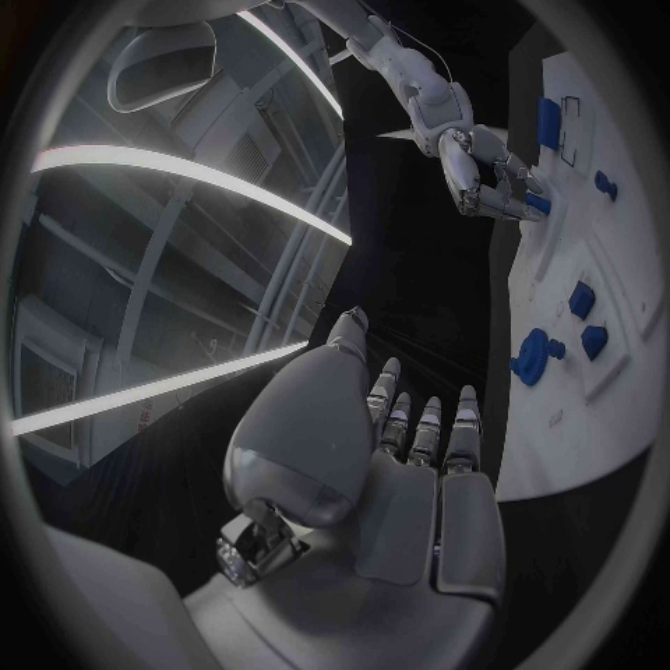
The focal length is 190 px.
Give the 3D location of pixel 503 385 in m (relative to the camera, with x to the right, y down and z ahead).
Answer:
(0.251, 0.059, 0.216)

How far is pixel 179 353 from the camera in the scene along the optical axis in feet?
6.629

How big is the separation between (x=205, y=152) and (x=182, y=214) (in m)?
0.690

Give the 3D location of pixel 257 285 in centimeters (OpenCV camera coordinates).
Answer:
(-122.5, -64.3, 271.1)

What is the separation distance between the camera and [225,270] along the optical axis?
2246 mm

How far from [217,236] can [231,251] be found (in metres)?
0.268

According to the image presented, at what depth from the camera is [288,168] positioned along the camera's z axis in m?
2.395

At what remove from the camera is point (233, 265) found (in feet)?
7.605

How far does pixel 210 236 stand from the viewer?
191.0 cm

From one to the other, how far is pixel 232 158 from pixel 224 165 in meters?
0.146

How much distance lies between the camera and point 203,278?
6.718 ft

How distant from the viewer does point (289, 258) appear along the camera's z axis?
2.559 m

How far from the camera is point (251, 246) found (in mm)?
2408

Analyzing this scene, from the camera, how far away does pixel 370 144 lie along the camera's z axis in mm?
1103

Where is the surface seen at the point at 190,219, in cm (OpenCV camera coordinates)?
(-169.5, -108.9, 163.3)
